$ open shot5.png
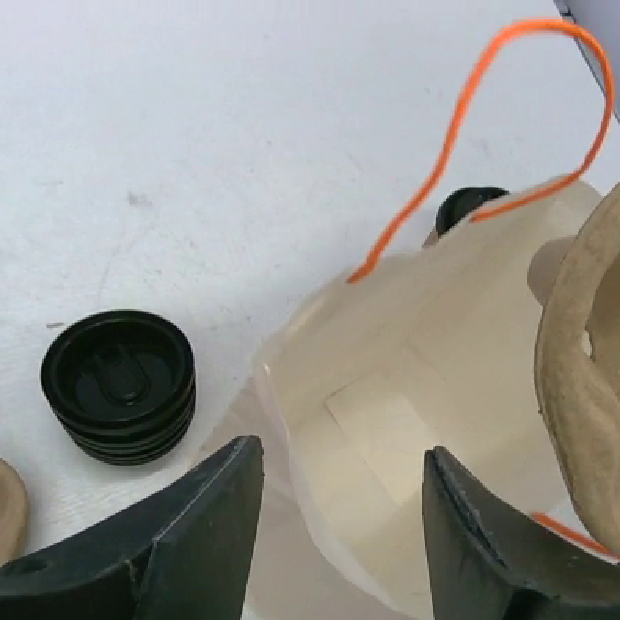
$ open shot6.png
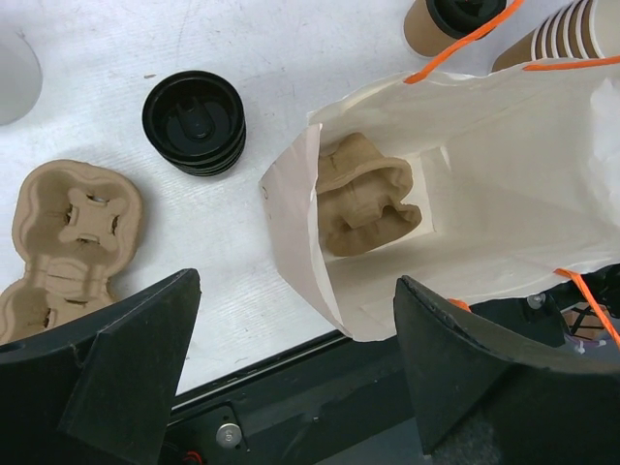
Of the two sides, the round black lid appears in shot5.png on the right.
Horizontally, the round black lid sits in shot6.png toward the left.
